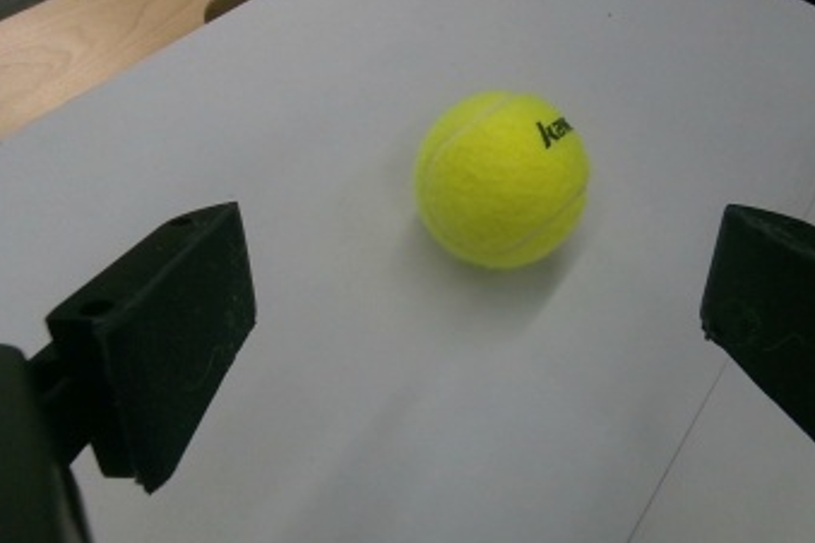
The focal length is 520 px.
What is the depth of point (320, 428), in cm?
18.4
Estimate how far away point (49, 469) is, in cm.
4.8
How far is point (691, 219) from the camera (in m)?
0.247
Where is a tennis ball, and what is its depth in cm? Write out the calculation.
Position in the image: (503, 166)
Edge pixels: (439, 242), (563, 118)
Apparent size = sqrt((563 - 439)**2 + (242 - 118)**2) = 175 px
Actual size ~ 6.2 cm
Distance from the camera = focal length * actual size / apparent size = 520 * 6.2 / 175 = 18.4 cm
